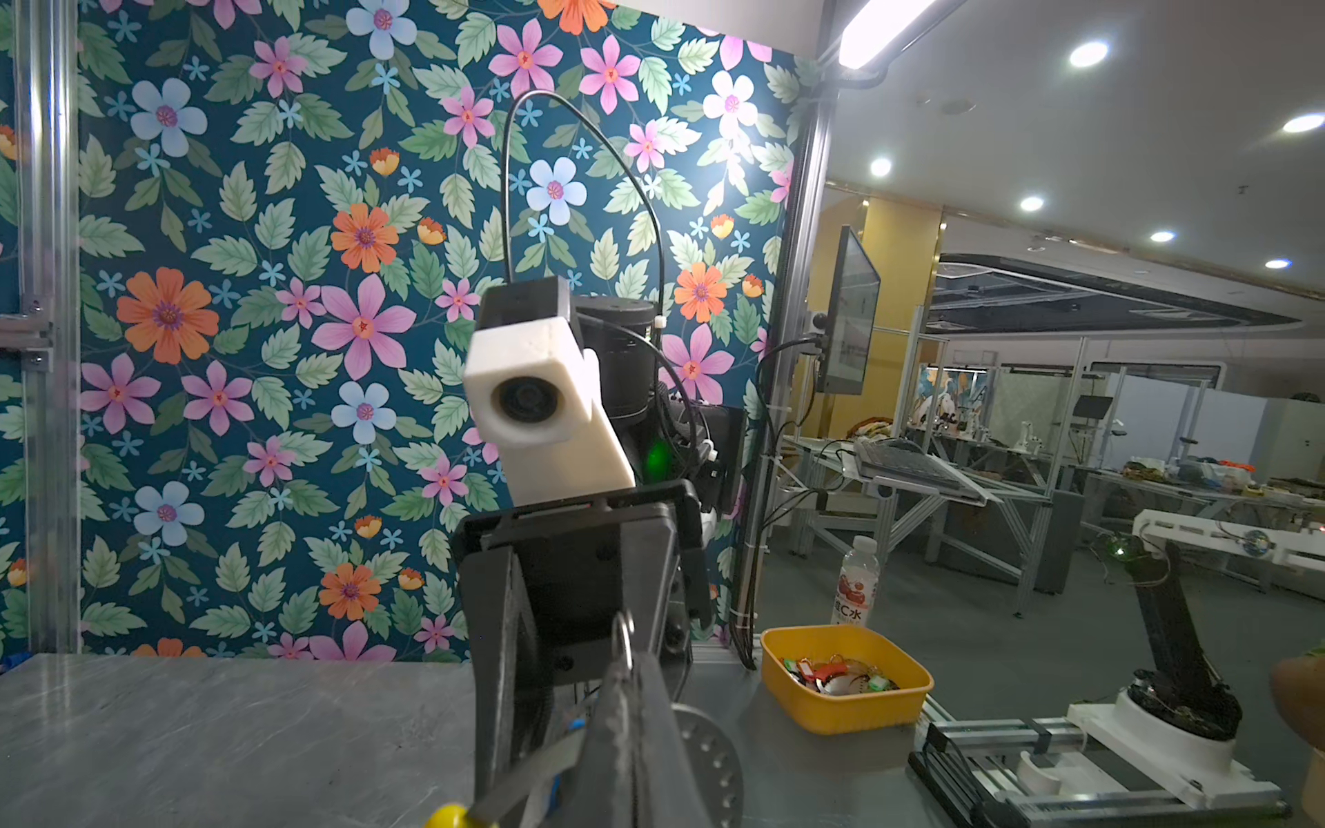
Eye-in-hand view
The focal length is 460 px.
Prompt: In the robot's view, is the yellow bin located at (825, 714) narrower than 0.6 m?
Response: Yes.

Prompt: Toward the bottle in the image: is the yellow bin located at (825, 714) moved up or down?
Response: Up.

